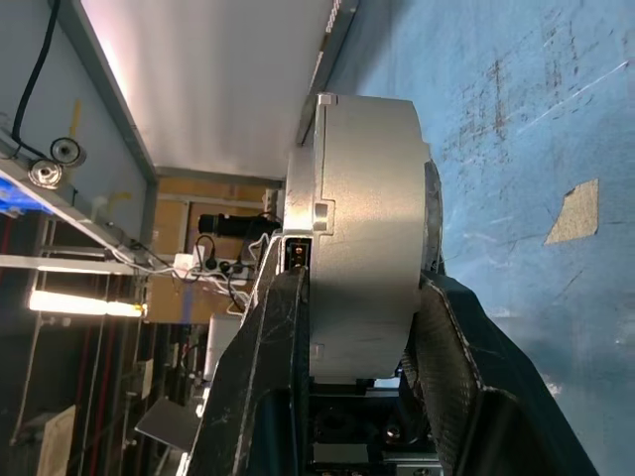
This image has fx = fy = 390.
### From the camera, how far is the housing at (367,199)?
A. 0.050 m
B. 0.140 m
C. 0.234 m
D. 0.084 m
D

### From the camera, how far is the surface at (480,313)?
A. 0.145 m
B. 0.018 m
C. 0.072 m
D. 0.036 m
C

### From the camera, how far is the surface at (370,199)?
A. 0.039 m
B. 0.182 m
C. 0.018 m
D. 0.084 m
D

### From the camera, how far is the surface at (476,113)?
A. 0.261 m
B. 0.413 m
A

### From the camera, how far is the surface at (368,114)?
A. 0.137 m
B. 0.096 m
B

